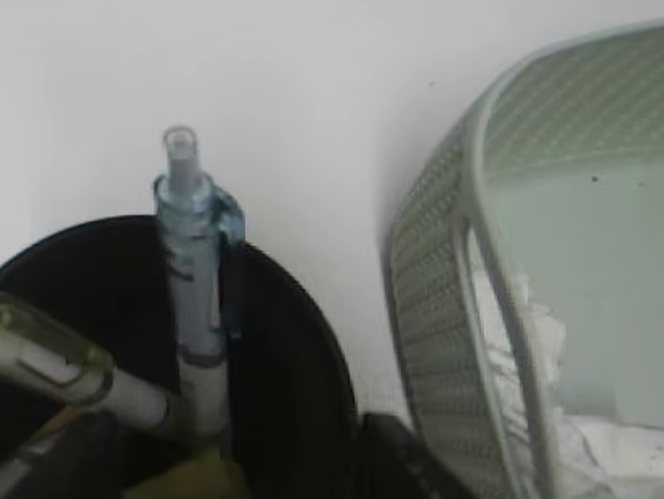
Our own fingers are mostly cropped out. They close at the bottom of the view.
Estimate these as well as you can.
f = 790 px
Determine how far the end effector tips are from the holder at x=336, y=368. Measure in m.
=> 0.046
What's the approach-axis offset to the yellowish eraser at x=180, y=498 from the fingertips (m)?
=> 0.055
Should the end effector go left or right so it's aligned with the yellowish eraser at x=180, y=498?
=> left
Does the robot need to move its hand up or down, as its camera sees things, to point at the yellowish eraser at x=180, y=498?
=> down
The green basket at x=445, y=305: still ahead of the fingertips after they advance 0.17 metres in the direction they face?
=> no
Which way is the green basket at x=445, y=305 from the fingertips, left or right, and how far (m)?
=> 0.056 to the right
